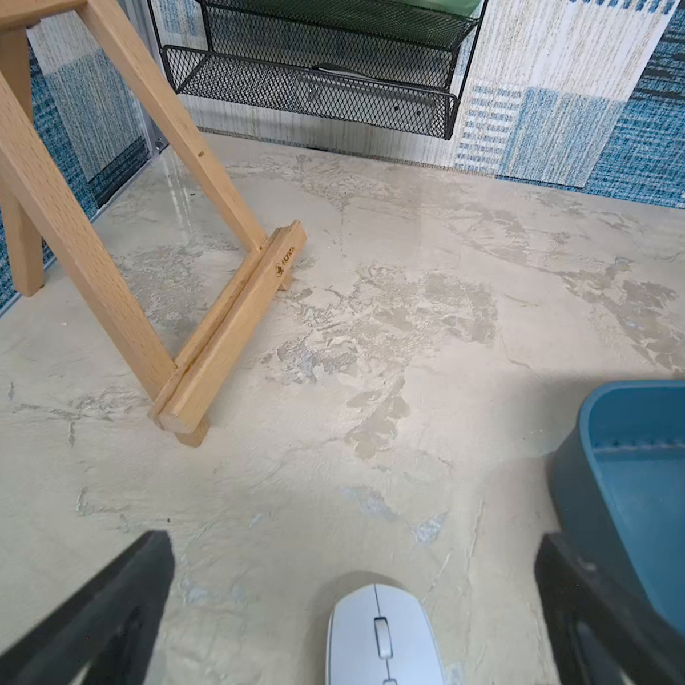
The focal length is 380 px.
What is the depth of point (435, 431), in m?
0.281
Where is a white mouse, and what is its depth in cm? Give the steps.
Pixel: (382, 645)
Edges: (327, 634), (432, 634)
Span in the image = 432 - 327 = 105 px
True span ≈ 5.2 cm
Depth = focal length · true span / span in the image = 380 · 5.2 / 105 = 18.8 cm
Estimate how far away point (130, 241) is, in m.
0.383
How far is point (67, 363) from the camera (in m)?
0.291
